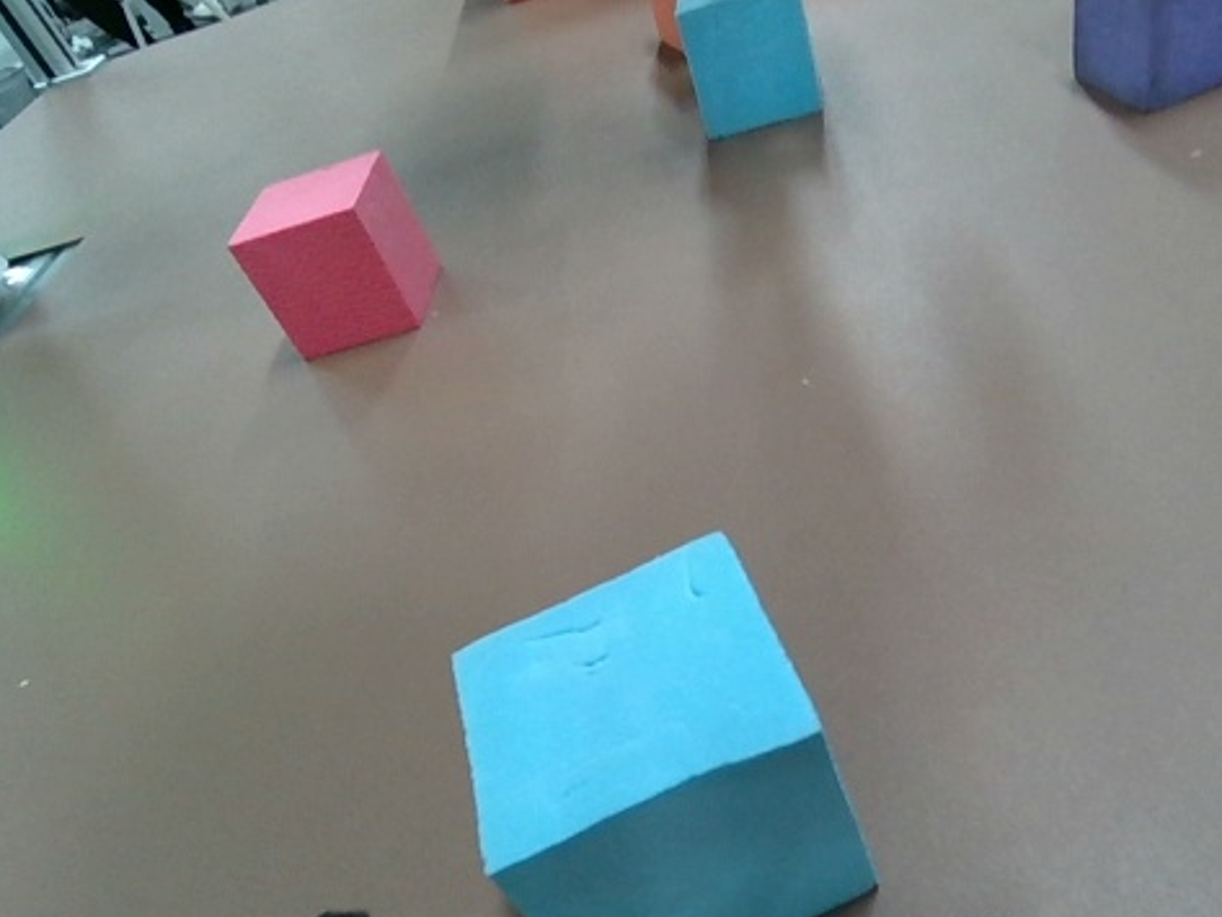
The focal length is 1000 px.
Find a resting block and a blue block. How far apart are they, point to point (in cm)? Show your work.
Resting block: at (665, 812), depth ≈ 17.8 cm
Blue block: at (1169, 24), depth ≈ 38.4 cm
Offset across the image ≈ 31.2 cm
Depth offset = 38.4 - 17.8 = 20.6 cm
Total distance = √(offset across the image² + depth offset²) = √(31.2² + 20.6²) = 37.4 cm
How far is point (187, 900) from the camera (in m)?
0.27
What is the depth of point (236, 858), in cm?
27.2
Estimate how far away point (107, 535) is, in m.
0.40
